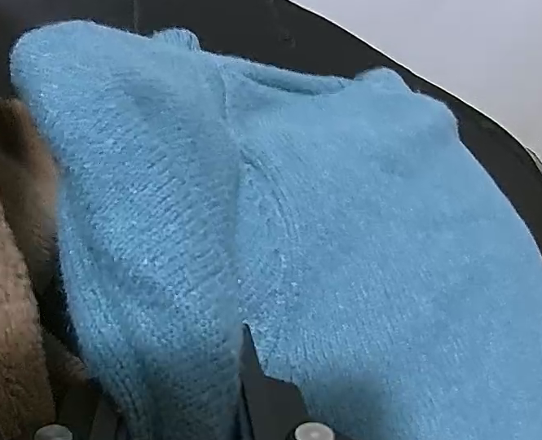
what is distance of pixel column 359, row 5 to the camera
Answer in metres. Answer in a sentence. Pixel column 359, row 5 sits 1.02 m from the camera.
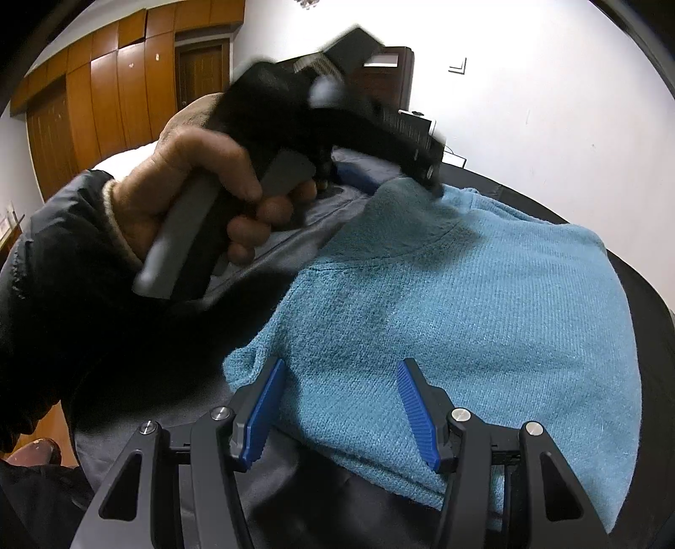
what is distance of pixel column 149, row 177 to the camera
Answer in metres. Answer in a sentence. Pixel column 149, row 177 sits 0.09 m from the camera.
